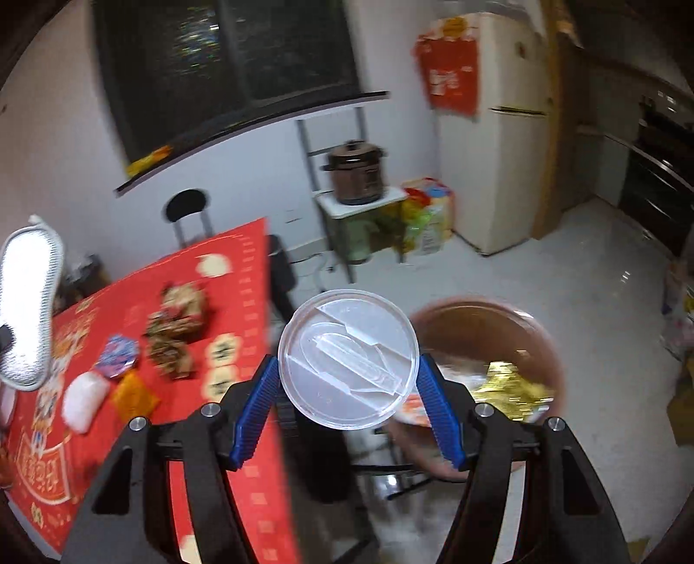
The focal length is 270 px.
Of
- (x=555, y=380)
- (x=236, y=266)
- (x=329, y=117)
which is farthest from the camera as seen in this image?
(x=329, y=117)

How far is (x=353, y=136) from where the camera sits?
1335mm

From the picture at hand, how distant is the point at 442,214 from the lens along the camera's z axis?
144.9 cm

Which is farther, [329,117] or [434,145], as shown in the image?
[434,145]

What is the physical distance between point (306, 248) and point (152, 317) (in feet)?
4.486

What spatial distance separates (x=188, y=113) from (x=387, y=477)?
1.868 metres

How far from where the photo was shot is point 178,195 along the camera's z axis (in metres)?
0.945

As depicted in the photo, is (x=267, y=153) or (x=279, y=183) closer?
(x=267, y=153)

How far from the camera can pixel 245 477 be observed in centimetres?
21.2

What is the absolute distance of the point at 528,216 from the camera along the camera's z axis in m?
1.345

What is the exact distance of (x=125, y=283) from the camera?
1.841ft

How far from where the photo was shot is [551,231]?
4.864ft

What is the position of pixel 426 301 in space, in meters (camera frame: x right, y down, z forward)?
(0.404, 0.063, 1.296)

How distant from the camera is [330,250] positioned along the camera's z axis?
1.726 meters

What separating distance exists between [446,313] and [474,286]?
1065 mm

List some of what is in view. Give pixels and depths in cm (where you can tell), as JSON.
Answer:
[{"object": "clear lid", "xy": [347, 357]}, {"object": "brown bin", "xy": [485, 329], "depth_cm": 37.4}]

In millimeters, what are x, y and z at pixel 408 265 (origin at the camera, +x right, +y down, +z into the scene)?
(361, -132, 1503)

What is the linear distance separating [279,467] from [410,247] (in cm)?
146.5
